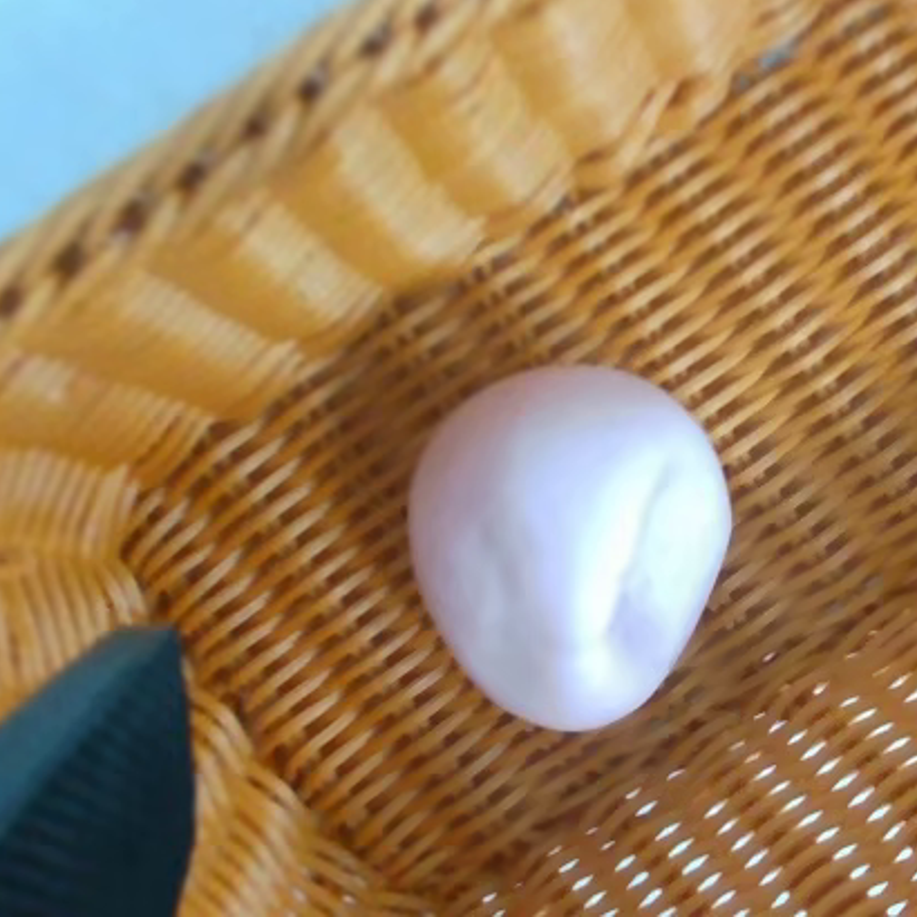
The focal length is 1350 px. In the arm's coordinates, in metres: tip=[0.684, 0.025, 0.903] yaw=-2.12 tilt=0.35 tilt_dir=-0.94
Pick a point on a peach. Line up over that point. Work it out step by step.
Peach: pixel (571, 544)
Going straight down, the gripper lands at: (462, 501)
Offset right in the image ≈ 0.018 m
Offset up in the image ≈ -0.007 m
Image right, in the arm's axes = (cos(yaw), sin(yaw)) = (cos(-2.12), sin(-2.12)) = (-0.522, -0.853)
Image up, in the arm's axes = (-sin(yaw), cos(yaw)) = (0.853, -0.522)
Move = offset right × image right + offset up × image up = 0.018 × (-0.522, -0.853) + (-0.007) × (0.853, -0.522) = (-0.015, -0.012) m
Target = tip + move = (0.684, 0.025) + (-0.015, -0.012) = (0.669, 0.013) m
Distance to move = √((-0.015)² + (-0.012)²) = 0.019 m
Lined up already (within 0.02 m)? 0.019 < 0.02, so yes
